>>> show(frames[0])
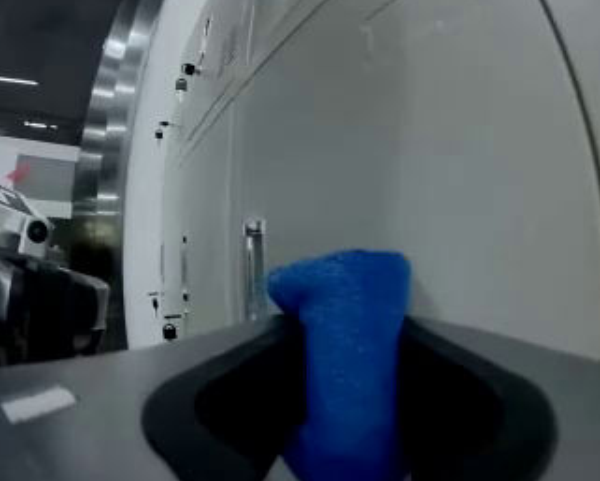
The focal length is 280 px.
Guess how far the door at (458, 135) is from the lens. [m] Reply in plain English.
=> The door at (458, 135) sits about 0.089 meters away.
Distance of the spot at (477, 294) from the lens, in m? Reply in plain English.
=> I'd estimate 0.088 meters.
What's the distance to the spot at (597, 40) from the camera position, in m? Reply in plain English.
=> 0.042 meters, roughly.
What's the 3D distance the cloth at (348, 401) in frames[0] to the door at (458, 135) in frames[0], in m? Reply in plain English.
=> Somewhere around 0.103 meters.
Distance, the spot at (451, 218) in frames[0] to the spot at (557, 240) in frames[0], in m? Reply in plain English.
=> Around 0.038 meters, point to point.
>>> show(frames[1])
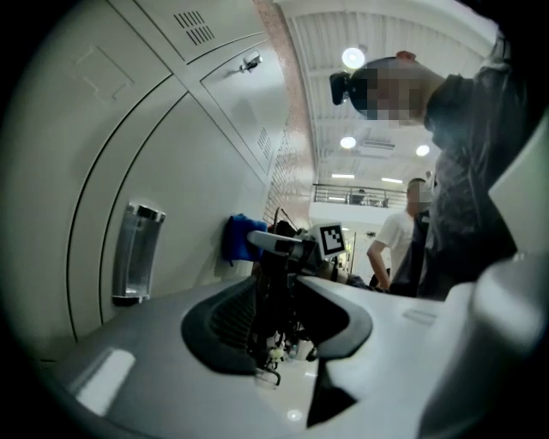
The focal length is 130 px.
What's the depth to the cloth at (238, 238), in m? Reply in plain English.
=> 0.217 meters.
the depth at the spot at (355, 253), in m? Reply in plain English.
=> Depth: 3.221 meters.
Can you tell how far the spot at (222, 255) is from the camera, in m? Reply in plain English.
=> Its depth is about 0.211 meters.
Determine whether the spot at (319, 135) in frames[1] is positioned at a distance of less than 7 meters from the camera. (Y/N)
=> Y
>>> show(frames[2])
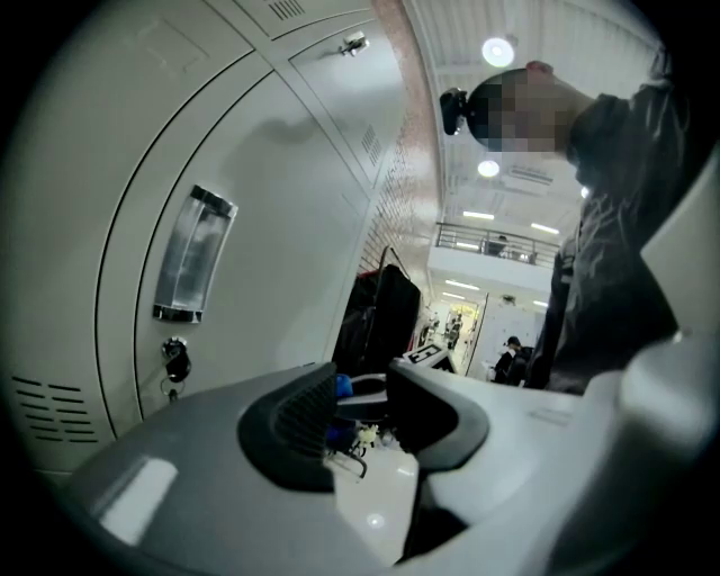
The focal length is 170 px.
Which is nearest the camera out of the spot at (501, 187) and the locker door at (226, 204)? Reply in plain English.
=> The locker door at (226, 204) is the nearer one.
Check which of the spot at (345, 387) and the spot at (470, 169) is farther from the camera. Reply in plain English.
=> the spot at (470, 169)
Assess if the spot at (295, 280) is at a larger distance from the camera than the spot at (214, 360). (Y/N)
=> Y
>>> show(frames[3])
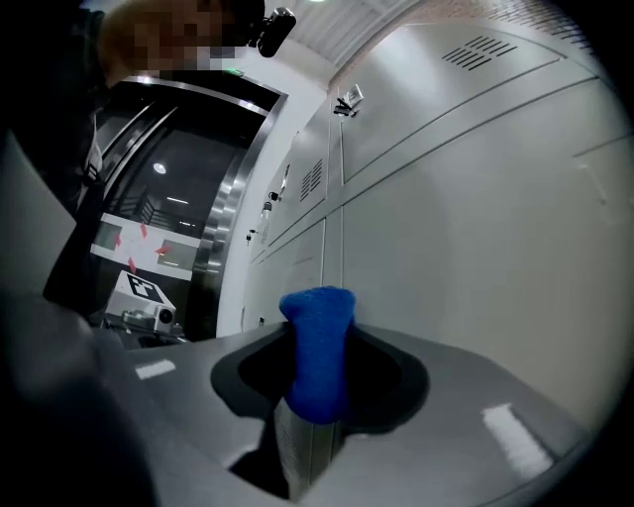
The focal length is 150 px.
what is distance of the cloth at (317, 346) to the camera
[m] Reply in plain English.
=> Maybe 0.084 meters.
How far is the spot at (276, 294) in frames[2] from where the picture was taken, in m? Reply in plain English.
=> Estimated at 0.179 meters.
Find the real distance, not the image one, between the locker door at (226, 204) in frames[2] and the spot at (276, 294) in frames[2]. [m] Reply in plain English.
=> I get 0.104 meters.
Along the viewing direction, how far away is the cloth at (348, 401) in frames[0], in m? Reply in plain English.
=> About 0.093 meters.
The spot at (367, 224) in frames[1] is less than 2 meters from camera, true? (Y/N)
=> N
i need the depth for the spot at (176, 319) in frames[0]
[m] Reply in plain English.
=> 0.505 meters, roughly.
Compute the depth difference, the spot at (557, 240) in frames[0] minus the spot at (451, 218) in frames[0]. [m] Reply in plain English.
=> Estimated -0.031 meters.
